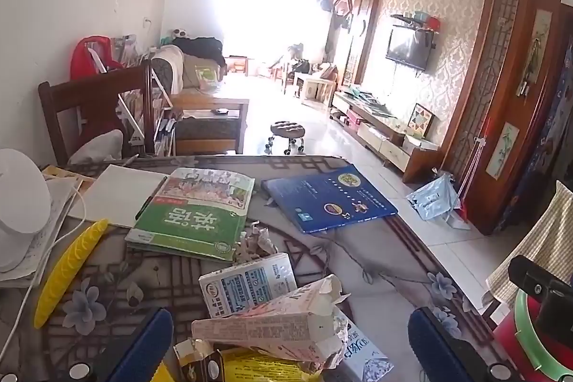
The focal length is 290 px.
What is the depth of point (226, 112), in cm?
210.1
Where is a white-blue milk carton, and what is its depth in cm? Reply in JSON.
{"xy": [246, 285], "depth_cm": 33.4}
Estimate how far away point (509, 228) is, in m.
2.354
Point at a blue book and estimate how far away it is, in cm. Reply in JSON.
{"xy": [329, 199], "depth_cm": 61.1}
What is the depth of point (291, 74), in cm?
446.4
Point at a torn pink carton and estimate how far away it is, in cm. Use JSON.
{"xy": [271, 327], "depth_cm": 22.8}
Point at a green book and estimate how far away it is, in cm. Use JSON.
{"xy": [196, 212], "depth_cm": 49.3}
